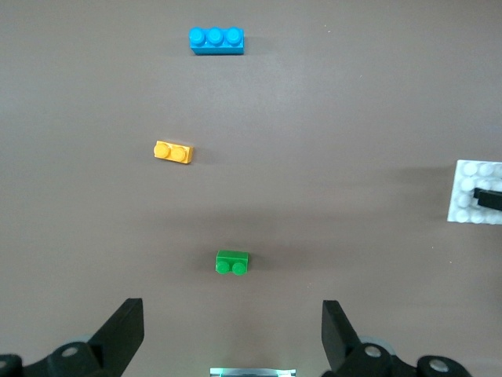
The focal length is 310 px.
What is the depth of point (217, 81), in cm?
58.0
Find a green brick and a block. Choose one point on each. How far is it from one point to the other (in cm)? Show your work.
Green brick: pixel (229, 261), depth ≈ 59.7 cm
Block: pixel (215, 41), depth ≈ 52.4 cm
Offset in the image plane ≈ 39.7 cm
Depth offset = 59.7 - 52.4 = 7.3 cm
Distance = sqrt(offset in the image plane^2 + depth offset^2) = sqrt(39.7^2 + 7.3^2) = 40.4 cm
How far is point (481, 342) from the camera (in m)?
0.674
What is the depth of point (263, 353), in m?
0.682
